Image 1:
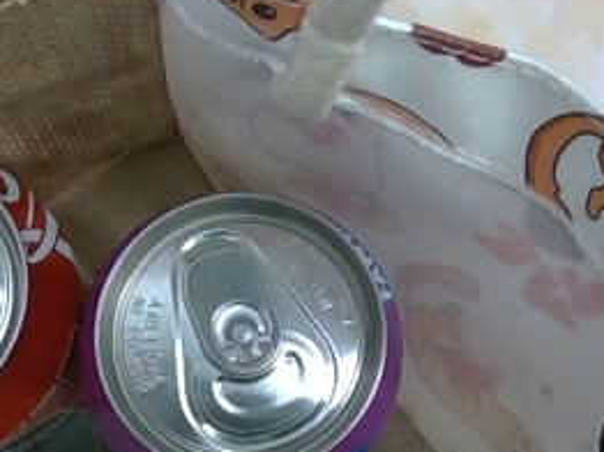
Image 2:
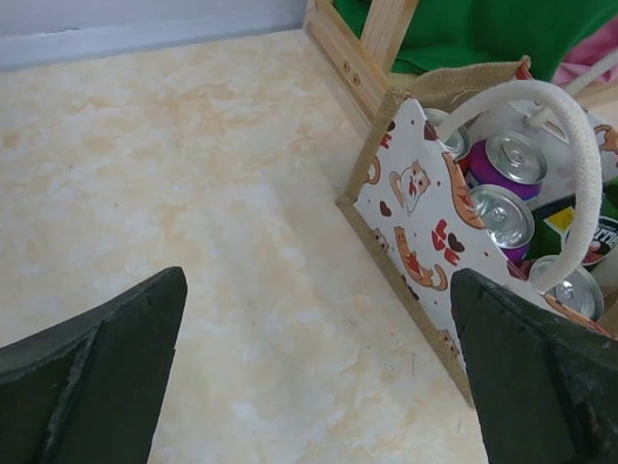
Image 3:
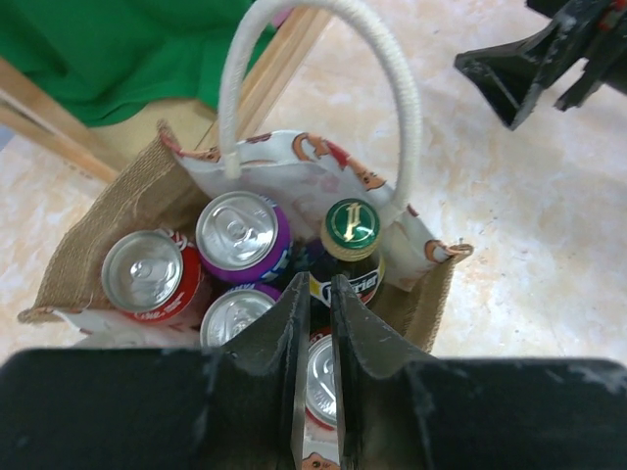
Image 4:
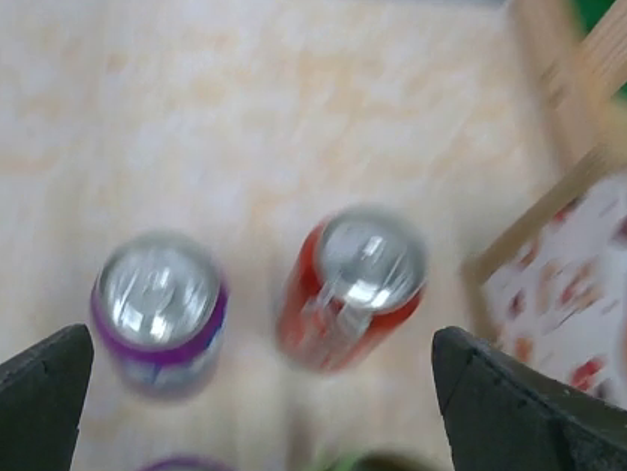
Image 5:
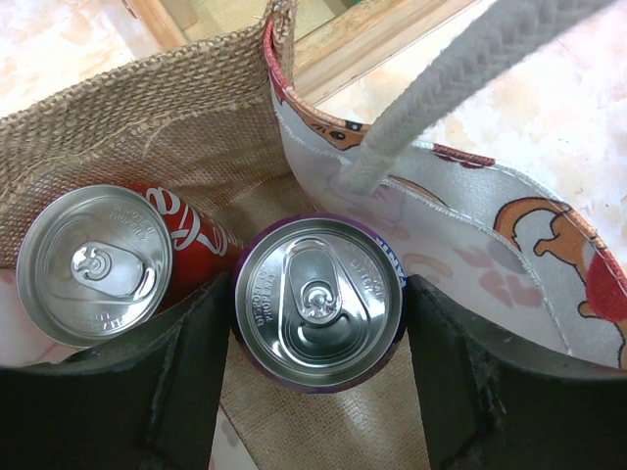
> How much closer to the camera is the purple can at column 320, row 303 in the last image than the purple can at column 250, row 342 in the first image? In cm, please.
4.4 centimeters
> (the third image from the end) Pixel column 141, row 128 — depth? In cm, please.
about 40.0 centimeters
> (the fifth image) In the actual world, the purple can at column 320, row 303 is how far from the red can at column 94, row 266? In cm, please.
about 7.2 centimeters
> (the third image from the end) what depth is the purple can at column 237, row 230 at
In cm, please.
about 25.2 centimeters
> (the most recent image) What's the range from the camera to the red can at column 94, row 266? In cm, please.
about 11.8 centimeters
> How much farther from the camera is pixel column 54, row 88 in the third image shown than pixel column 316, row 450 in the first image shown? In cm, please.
20.5 centimeters
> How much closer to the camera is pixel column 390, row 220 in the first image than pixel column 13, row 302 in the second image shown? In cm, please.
13.5 centimeters
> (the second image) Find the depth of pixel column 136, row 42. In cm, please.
about 50.9 centimeters
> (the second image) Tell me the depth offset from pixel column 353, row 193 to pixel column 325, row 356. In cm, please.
about -5.6 centimeters
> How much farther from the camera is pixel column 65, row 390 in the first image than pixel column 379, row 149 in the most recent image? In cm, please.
10.0 centimeters
